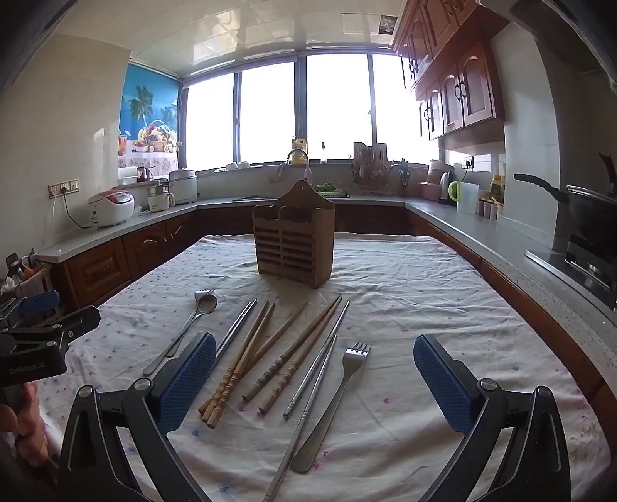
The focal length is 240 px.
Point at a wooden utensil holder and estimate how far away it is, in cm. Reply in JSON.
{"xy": [294, 231], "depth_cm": 40.5}
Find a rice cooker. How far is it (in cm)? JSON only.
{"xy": [183, 180], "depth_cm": 169.2}
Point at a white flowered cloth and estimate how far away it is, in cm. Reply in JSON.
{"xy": [388, 441], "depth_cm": 14.5}
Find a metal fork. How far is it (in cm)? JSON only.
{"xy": [354, 356], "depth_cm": 23.3}
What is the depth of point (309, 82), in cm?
176.1
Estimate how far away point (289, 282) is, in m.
0.441
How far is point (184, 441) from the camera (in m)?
0.138
